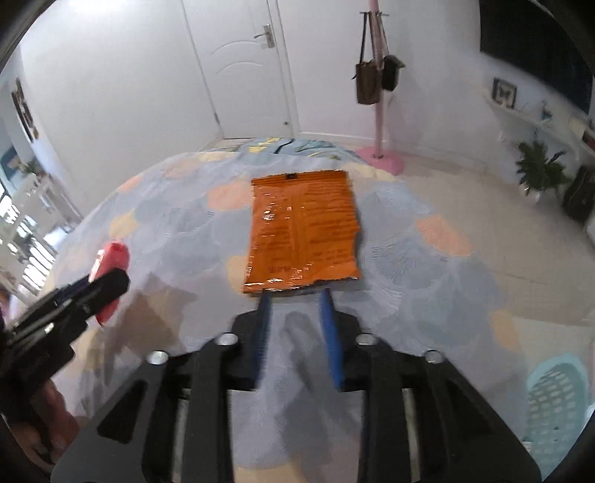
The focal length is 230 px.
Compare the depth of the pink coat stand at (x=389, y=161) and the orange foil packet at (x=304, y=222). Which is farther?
The pink coat stand
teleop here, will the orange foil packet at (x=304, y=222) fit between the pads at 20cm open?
Yes
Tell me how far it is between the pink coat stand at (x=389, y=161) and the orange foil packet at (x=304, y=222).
1447mm
